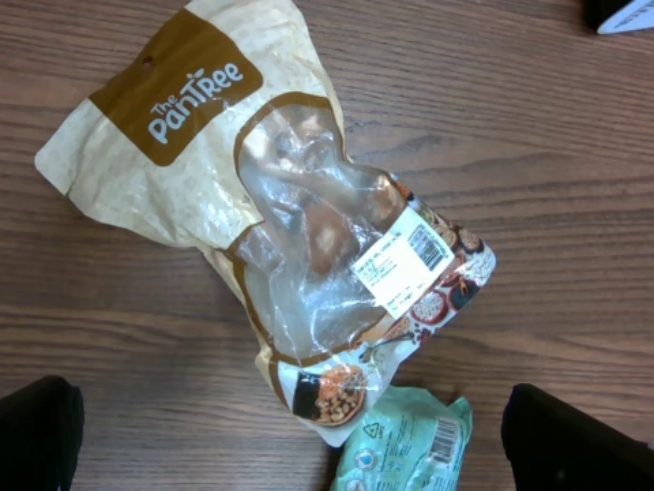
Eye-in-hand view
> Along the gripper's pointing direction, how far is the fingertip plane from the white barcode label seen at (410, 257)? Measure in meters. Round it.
0.14
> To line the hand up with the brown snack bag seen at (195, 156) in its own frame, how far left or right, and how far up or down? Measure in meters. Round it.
0.04 to the left / 0.02 up
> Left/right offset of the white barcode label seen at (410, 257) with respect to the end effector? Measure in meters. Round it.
0.06 to the right
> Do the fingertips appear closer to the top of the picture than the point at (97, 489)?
Yes.
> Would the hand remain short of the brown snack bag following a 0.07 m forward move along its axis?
Yes.
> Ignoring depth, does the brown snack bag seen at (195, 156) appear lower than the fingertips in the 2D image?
No.
